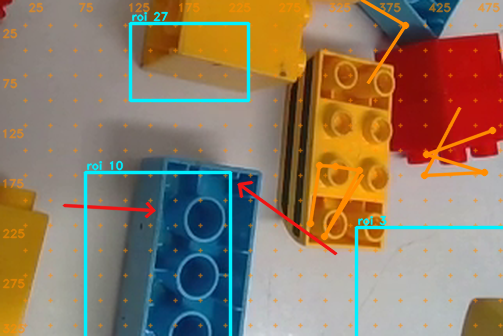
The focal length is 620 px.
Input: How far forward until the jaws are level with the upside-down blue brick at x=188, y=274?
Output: 6.9 cm.
